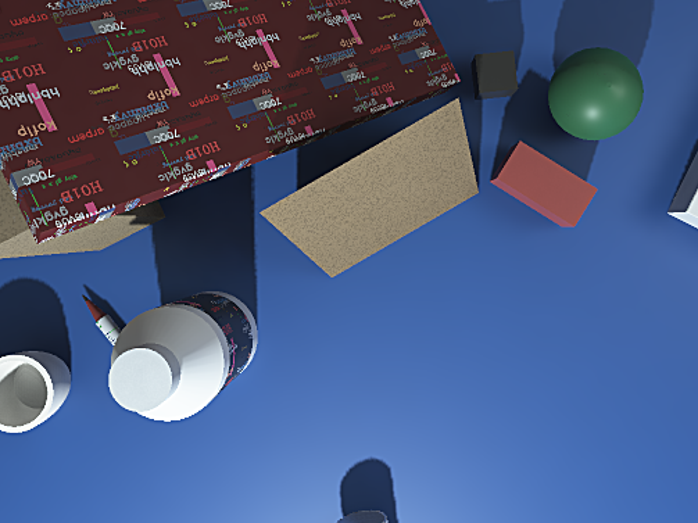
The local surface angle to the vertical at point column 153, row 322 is 35 degrees.
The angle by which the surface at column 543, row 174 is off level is 0 degrees.
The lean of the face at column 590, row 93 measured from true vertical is 67 degrees.
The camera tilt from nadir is 5 degrees.
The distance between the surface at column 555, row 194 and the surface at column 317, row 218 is 14.9 centimetres.
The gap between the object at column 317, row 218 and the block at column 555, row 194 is 1.0 centimetres.
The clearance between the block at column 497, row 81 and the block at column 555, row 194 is 3.3 centimetres.
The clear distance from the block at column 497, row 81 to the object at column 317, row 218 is 3.0 centimetres.
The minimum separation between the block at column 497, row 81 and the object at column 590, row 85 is 1.9 centimetres.
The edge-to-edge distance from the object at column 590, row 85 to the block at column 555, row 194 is 2.2 centimetres.
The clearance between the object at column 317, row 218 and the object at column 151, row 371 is 5.7 centimetres.
